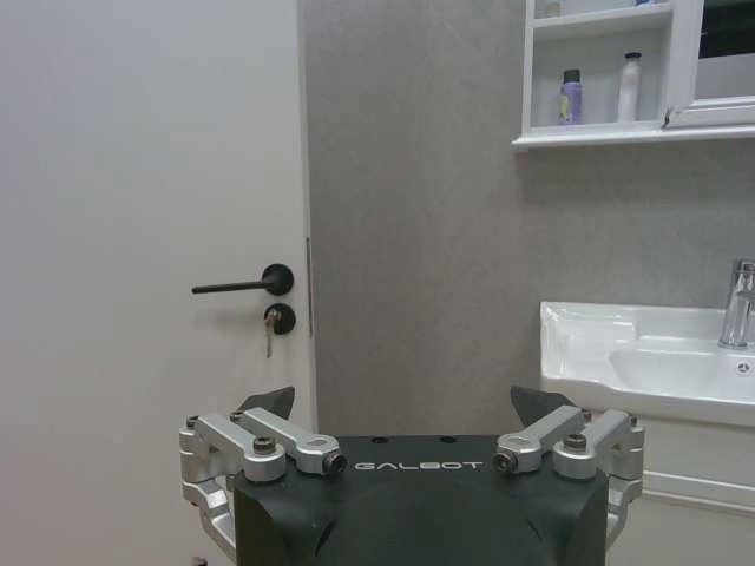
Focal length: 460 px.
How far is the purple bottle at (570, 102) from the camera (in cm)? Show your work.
True size: about 11.7 cm
Opposite edges: (570, 124), (571, 70)
Size in the image = sqrt((571 - 570)^2 + (124 - 70)^2) = 54 px
Distance from the camera = focal length * true size / size in the image = 460 * 11.7 / 54 = 99.7 cm
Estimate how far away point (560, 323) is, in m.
1.07
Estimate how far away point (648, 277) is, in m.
1.04
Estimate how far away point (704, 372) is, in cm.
92.3
